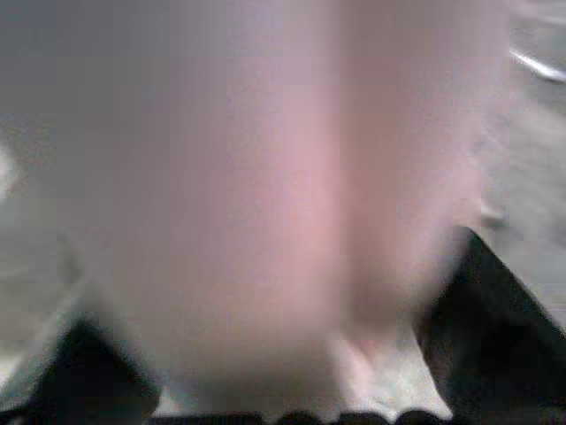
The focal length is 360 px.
Q1. what depth is the spot at (188,106) at
(A) 6.9 centimeters (B) 11.8 centimeters
A1. A

Q2. Tell me the distance from the viewpoint to the spot at (53,61).
(A) 14.8 centimeters (B) 8.8 centimeters
A2. B

Q3. What is the direct line distance between the spot at (263,225) and the spot at (53,61)?
(A) 3.7 centimeters (B) 23.9 centimeters (C) 12.9 centimeters (D) 6.9 centimeters
A3. D

Q4. Work out how far the spot at (519,411) is from the camera's viewpoint.
(A) 6.1 centimeters (B) 3.3 centimeters
A4. A

